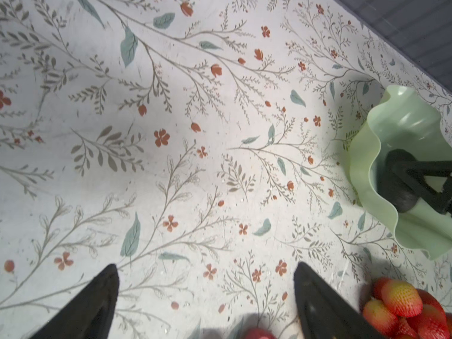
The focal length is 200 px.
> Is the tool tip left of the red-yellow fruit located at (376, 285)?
yes
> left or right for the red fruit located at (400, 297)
right
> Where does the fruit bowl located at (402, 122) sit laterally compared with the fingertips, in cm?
right 32.1 cm
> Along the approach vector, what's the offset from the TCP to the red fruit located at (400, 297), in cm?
8.3 cm
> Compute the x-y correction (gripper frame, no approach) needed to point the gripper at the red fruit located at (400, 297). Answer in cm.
right 23.6 cm; down 16.0 cm
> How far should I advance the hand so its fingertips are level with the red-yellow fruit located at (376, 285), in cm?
11.9 cm
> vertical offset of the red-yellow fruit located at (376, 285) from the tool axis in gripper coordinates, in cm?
down 19.6 cm
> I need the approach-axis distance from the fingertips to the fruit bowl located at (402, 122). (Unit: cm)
25.1 cm
